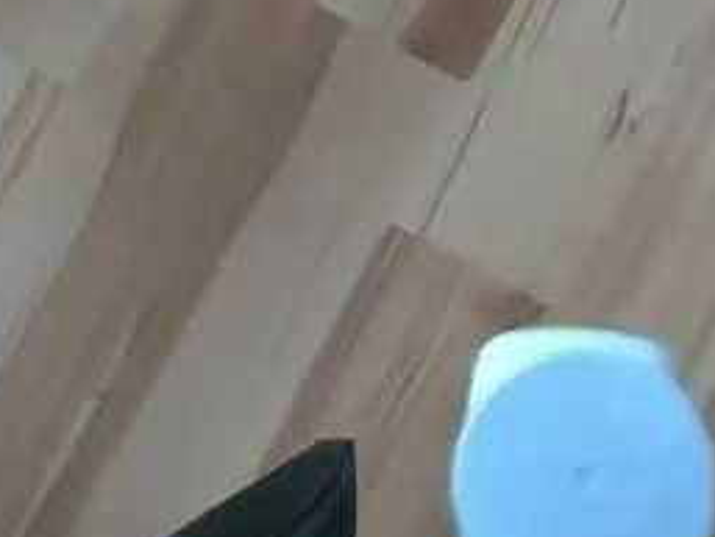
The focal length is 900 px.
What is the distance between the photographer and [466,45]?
0.225m

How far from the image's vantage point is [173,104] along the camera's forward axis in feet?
0.768

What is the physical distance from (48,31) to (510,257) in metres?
0.130

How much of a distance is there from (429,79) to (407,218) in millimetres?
35

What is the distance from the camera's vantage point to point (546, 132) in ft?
0.715

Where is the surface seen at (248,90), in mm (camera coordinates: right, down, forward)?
(-26, -44, 232)

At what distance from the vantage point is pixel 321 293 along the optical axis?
0.721ft

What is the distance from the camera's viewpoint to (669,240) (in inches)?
8.22

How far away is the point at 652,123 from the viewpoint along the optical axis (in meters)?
0.214

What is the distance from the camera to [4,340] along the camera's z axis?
0.757ft

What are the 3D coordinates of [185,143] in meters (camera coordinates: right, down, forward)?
(-0.041, -0.030, 0.232)

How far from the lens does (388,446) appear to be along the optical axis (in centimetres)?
21.1

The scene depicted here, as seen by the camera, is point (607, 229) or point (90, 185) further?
point (90, 185)

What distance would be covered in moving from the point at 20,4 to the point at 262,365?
0.368 ft

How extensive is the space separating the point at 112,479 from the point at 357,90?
111 mm

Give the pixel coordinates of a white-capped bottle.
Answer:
[585,482]
